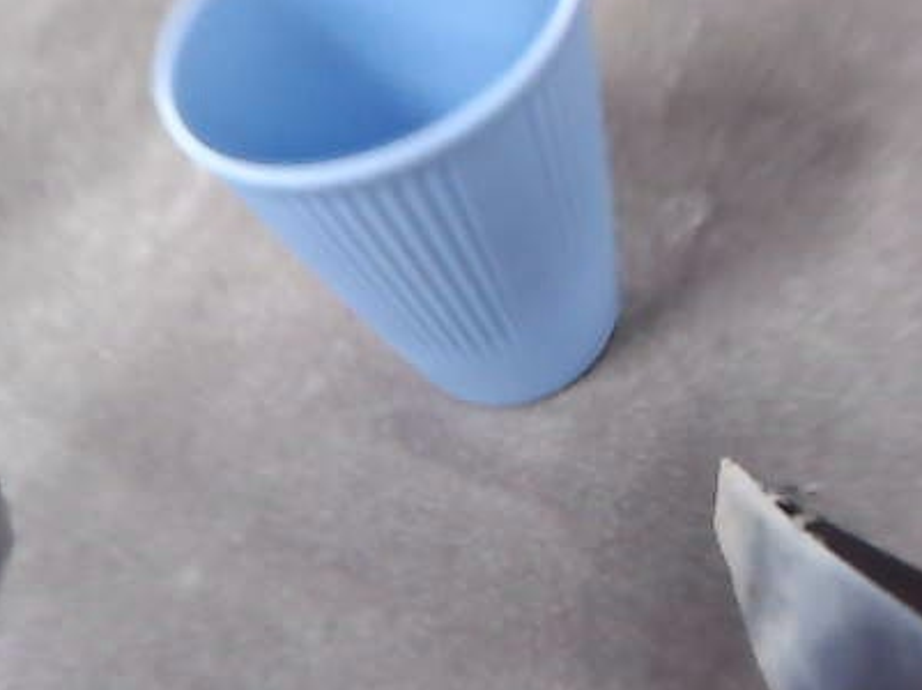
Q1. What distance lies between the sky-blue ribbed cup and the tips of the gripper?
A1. 13.6 cm in a straight line.

